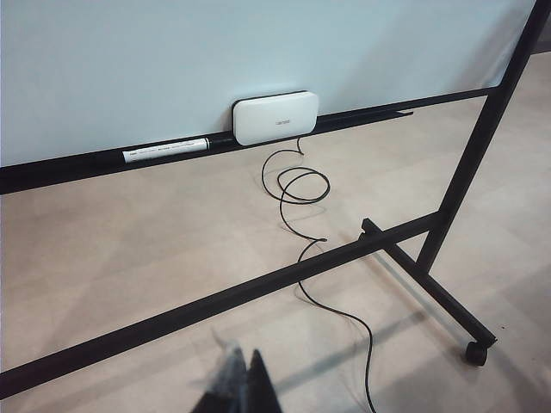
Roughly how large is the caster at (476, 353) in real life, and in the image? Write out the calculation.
Actual size ≈ 6.5 cm
Edges: (472, 365), (480, 343)
Apparent size = √((480 - 472)² + (365 - 343)²) = 23 px
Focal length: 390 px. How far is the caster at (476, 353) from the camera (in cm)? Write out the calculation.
Depth = focal length × actual size / apparent size = 390 × 6.5 / 23 = 110.2 cm
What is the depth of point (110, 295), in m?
1.14
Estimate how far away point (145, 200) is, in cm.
149.7
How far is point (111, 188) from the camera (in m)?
1.54
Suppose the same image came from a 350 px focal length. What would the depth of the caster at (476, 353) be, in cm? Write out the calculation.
Depth = focal length × actual size / apparent size = 350 × 6.5 / 23 = 98.9 cm
